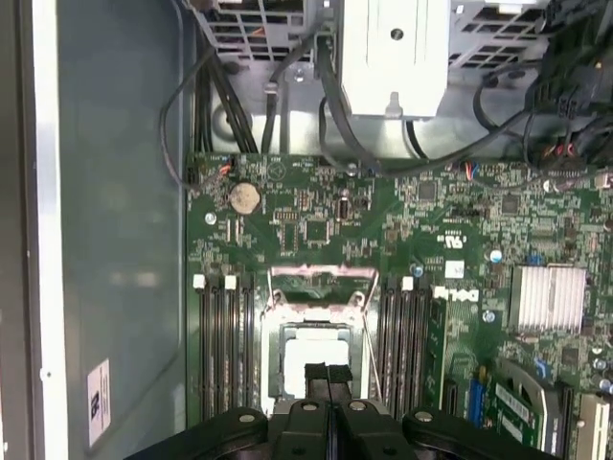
Which has the larger distance to the camera, the green board near (316, 220) or the spot at pixel (138, 183)? Use a full sentence.
Answer:
Of the pair the green board near (316, 220) and the spot at pixel (138, 183), the one farther out is the green board near (316, 220).
What is the depth value of the spot at pixel (259, 259)? Use a full sentence.
Answer:
Measured from the camera, the spot at pixel (259, 259) is 26.2 centimeters away.
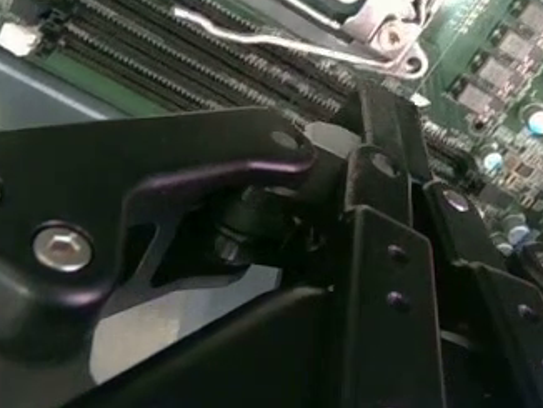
Which has the larger distance to the camera, the spot at pixel (197, 199) or the spot at pixel (492, 92)? Use a full sentence.
Answer:
Of the pair the spot at pixel (197, 199) and the spot at pixel (492, 92), the one farther out is the spot at pixel (492, 92).
What is the depth value of the spot at pixel (19, 49)? Use a full sentence.
Answer:
Measured from the camera, the spot at pixel (19, 49) is 19.4 centimeters away.
